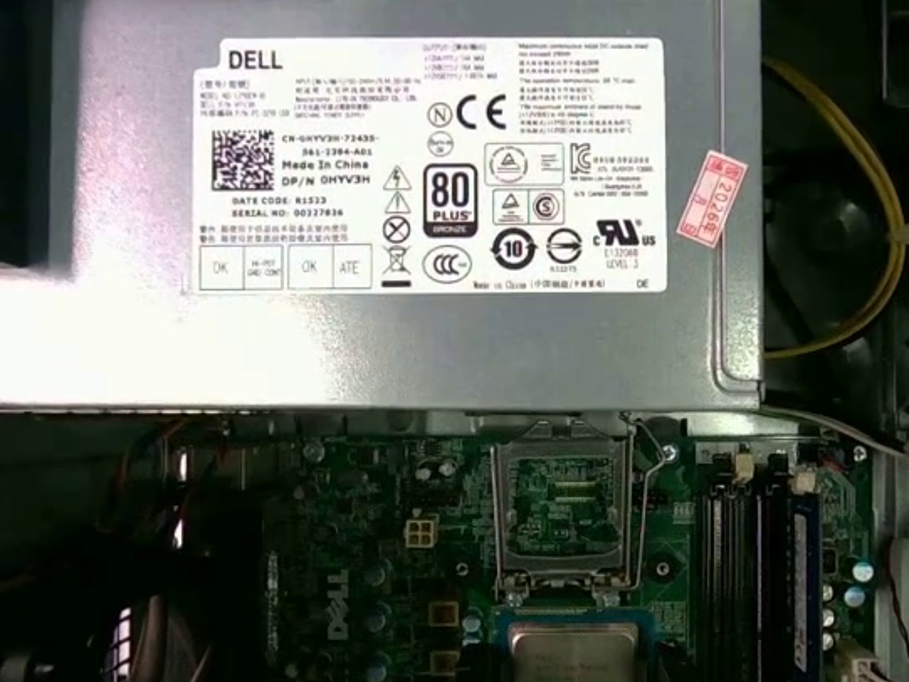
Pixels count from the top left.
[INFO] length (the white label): 7.8 centimeters.
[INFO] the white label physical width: 4.2 centimeters.
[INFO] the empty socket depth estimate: 25.1 centimeters.
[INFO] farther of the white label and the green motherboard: The green motherboard.
